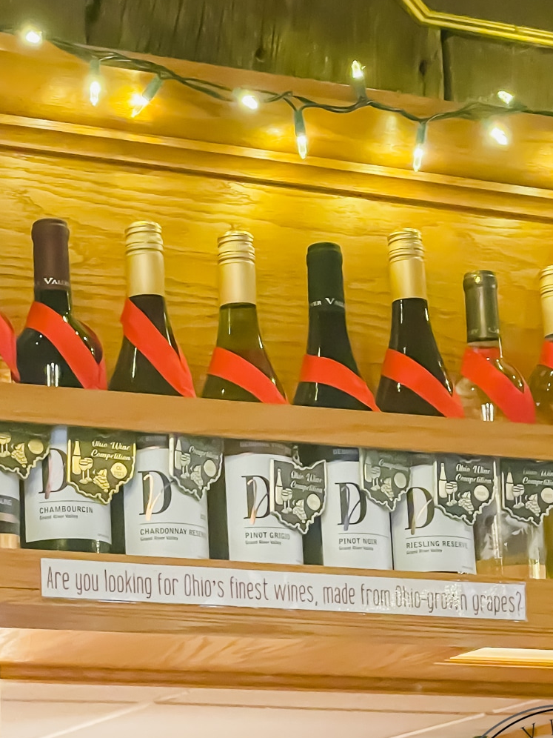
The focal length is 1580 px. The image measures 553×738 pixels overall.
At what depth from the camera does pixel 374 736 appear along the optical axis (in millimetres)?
2302

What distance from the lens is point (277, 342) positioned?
1765mm

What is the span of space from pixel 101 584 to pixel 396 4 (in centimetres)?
97

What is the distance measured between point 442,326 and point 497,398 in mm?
139

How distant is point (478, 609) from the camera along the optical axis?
60.7 inches

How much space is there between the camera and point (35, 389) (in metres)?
1.40

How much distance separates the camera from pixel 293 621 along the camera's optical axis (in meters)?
1.47

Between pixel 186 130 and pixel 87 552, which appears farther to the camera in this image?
pixel 186 130

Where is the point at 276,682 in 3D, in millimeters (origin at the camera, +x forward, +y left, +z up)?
(1768, 0, -351)

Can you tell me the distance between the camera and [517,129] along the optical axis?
72.4 inches

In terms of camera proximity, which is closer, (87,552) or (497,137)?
(87,552)

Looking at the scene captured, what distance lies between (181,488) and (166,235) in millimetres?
394

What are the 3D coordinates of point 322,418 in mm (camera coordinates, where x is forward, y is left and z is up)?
(1523, -44, -47)

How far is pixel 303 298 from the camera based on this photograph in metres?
1.80

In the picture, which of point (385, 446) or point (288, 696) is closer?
point (385, 446)

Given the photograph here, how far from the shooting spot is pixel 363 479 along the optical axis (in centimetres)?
154

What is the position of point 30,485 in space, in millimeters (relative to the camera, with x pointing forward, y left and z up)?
(1424, 222, -105)

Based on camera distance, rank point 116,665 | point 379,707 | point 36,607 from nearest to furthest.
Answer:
1. point 36,607
2. point 116,665
3. point 379,707

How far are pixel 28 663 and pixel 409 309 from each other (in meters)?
0.58

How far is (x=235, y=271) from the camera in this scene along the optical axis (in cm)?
164

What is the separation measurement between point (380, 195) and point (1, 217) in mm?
471

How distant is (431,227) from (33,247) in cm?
53

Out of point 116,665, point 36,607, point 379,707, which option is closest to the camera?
point 36,607
